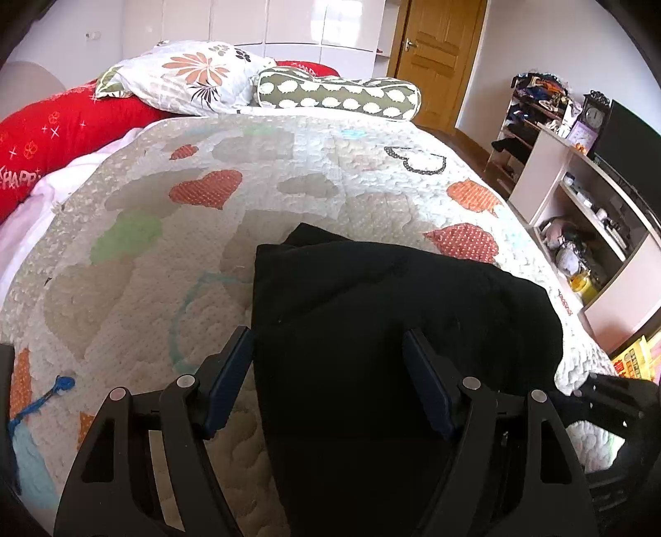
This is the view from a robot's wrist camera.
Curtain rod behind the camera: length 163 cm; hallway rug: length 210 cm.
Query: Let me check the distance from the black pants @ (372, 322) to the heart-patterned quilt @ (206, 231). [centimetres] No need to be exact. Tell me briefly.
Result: About 17 centimetres, straight-line.
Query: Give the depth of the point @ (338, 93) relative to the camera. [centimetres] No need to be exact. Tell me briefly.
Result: 49 centimetres, roughly.
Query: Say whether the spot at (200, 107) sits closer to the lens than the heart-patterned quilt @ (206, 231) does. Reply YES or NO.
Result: NO
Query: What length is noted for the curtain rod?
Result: The curtain rod's length is noted as 163 cm.
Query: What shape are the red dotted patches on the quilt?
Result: They are heart-shaped.
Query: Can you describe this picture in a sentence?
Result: A folded black garment lies on a patterned quilt on a bed, with pillows at the far end, shelves on the right and two black grippers in front.
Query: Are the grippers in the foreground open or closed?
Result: Both grippers are open.
